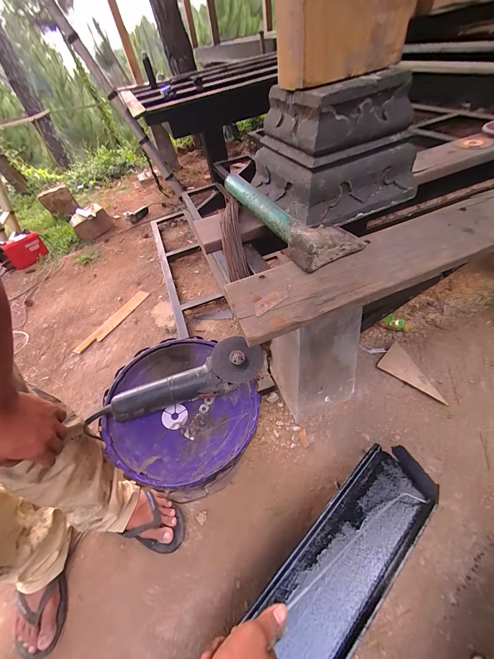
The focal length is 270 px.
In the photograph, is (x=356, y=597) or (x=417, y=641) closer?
(x=356, y=597)

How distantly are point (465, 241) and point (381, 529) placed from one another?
567 millimetres

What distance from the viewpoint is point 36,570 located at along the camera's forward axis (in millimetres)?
601

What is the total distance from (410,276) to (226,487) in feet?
2.316

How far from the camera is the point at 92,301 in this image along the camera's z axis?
1.460 metres

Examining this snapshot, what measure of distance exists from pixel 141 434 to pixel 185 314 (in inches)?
32.24

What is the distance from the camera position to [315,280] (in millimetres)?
338

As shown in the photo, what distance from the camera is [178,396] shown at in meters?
0.503

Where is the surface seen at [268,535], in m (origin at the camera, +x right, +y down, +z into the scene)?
(0.054, 0.520, 0.674)

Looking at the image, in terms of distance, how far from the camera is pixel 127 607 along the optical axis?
0.623m

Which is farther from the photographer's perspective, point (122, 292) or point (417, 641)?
point (122, 292)

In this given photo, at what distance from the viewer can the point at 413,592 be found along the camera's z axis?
58.9 centimetres

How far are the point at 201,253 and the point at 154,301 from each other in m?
0.424

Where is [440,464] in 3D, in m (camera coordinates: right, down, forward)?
(0.546, 0.380, 0.751)

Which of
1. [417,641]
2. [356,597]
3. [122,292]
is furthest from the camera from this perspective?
[122,292]

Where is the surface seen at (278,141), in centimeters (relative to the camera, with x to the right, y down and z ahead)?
(4.8, -28.6, 40.7)

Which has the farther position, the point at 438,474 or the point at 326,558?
the point at 438,474

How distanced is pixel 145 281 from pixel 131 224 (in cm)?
80.9

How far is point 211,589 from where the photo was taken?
2.043ft

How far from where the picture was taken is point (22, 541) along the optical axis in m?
0.591

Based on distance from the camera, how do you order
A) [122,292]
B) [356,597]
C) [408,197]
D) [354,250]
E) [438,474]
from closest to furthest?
[354,250]
[408,197]
[356,597]
[438,474]
[122,292]

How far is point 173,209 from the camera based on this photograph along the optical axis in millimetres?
2190

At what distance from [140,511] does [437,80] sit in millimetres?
2135
